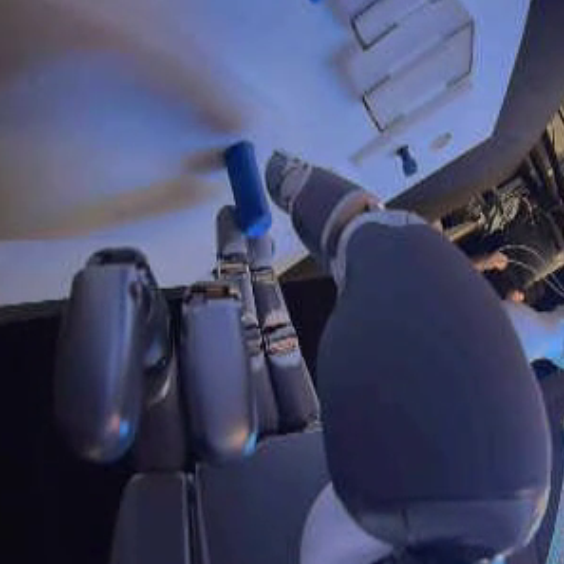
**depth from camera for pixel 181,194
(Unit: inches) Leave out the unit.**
6.3

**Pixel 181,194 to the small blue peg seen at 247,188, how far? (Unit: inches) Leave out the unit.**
2.5

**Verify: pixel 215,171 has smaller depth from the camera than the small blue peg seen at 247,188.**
no

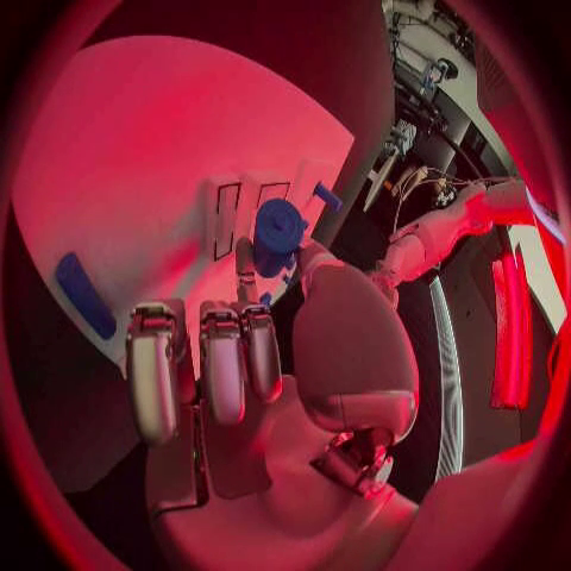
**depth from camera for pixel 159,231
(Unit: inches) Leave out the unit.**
3.3

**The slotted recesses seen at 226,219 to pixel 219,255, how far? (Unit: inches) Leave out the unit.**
1.1

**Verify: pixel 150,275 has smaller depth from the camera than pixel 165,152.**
no

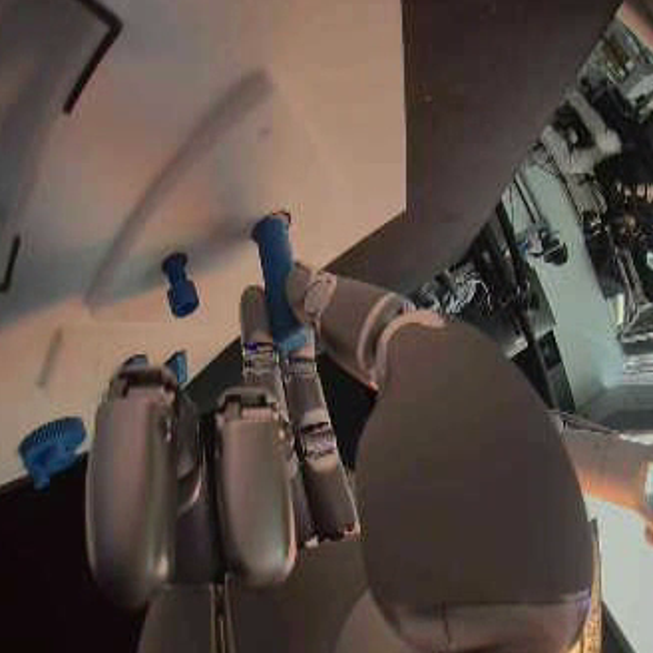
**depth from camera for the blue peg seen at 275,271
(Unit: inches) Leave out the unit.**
4.9

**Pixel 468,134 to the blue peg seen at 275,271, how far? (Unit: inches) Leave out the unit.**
6.3

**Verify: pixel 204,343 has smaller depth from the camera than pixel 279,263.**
no

